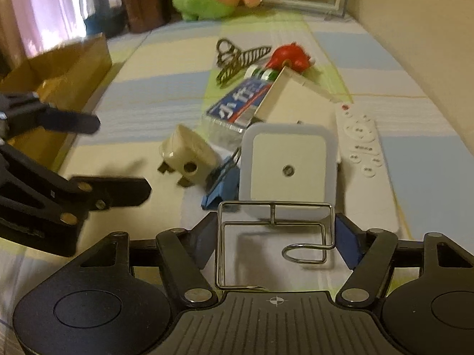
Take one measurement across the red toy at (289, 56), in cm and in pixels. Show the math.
Physical size ≈ 4.5 cm
Edges: (272, 55), (309, 59)
Apparent size = √((309 − 272)² + (59 − 55)²) = 37 px
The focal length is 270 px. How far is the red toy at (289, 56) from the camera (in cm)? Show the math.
Depth = focal length × physical size / apparent size = 270 × 4.5 / 37 = 32.8 cm
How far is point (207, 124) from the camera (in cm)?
24.2
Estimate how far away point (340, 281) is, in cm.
16.0
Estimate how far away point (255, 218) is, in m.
0.184
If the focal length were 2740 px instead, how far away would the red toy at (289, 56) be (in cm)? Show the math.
Depth = focal length × physical size / apparent size = 2740 × 4.5 / 37 = 333.2 cm
